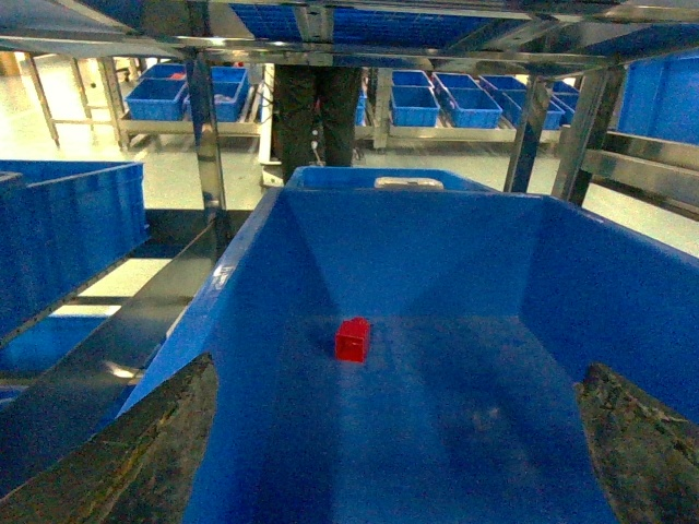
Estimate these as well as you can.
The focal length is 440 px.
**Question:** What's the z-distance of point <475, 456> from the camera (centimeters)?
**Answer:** 37.1 cm.

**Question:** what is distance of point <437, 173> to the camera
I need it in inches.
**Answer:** 37.7 in.

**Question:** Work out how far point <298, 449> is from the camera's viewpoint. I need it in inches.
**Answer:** 14.6 in.

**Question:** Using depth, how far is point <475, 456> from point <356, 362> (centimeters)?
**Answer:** 16.0 cm.

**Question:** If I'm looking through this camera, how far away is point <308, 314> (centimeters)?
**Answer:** 56.2 cm.

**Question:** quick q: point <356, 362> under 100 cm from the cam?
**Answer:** Yes.

